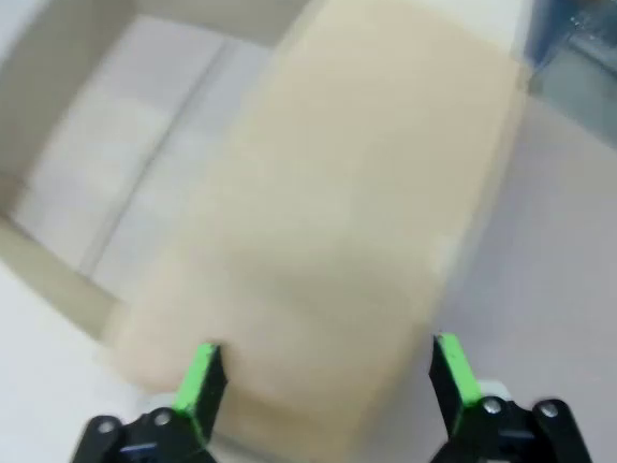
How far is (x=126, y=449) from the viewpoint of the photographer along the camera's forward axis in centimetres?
8.1

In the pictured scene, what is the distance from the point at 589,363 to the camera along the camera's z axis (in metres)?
0.252

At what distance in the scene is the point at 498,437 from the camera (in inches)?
3.25

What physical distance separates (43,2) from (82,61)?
0.078 m

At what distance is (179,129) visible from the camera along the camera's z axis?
0.311 meters

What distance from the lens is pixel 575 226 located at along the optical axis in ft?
0.898

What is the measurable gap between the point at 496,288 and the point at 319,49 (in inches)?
8.41

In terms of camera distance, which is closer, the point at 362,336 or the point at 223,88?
the point at 362,336

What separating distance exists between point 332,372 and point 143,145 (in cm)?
25.3

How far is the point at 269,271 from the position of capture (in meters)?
0.160

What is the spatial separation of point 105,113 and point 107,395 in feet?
0.858

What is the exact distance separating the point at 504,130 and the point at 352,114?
0.086 meters

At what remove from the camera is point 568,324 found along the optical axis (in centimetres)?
26.0

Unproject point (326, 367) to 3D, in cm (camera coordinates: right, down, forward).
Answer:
(0.8, 5.9, 16.1)

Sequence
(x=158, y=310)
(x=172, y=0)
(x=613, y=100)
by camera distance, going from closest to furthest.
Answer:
1. (x=158, y=310)
2. (x=172, y=0)
3. (x=613, y=100)

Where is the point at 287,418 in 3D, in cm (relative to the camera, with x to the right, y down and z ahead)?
(-0.9, 8.2, 15.7)

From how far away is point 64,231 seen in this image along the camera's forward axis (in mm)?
300

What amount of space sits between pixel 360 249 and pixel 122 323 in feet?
0.351

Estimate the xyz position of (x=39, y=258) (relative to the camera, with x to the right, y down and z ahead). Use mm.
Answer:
(-218, 21, 261)

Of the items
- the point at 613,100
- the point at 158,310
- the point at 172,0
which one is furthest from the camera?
the point at 613,100

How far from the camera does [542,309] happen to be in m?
0.264

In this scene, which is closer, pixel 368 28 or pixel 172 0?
pixel 368 28

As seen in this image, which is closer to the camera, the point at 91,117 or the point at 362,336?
the point at 362,336
